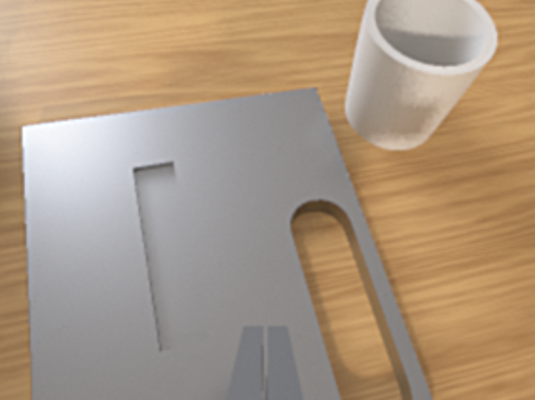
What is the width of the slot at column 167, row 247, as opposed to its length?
1.8cm.
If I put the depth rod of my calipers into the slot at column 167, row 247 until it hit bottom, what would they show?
0.3cm.
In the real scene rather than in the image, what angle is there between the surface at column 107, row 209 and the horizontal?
0 degrees.
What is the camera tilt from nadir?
30 degrees.
